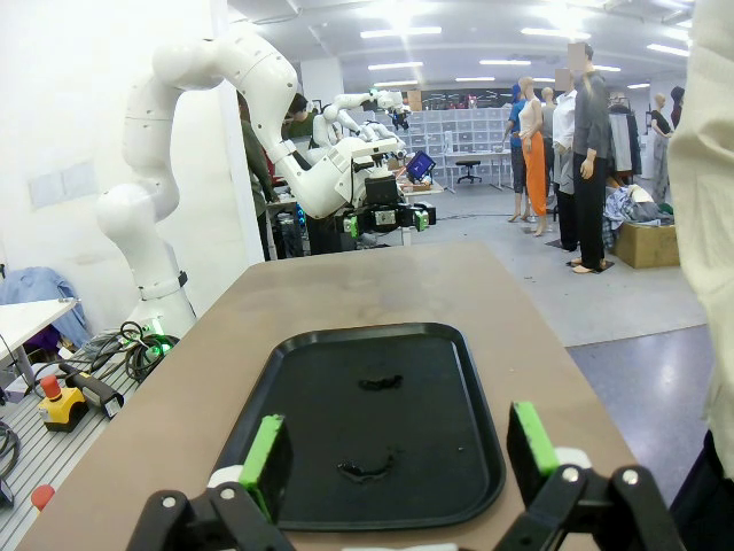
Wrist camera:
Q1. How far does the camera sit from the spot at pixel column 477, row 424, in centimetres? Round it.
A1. 39 cm

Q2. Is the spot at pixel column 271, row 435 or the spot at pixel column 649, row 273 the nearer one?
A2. the spot at pixel column 271, row 435

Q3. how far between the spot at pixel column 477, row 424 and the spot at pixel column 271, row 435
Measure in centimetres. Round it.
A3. 32 cm

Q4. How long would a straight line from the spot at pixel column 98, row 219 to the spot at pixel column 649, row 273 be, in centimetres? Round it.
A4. 354 cm

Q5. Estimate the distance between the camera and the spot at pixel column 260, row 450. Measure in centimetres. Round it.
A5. 11 cm

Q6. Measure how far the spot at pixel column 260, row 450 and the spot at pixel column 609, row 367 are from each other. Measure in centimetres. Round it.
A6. 213 cm

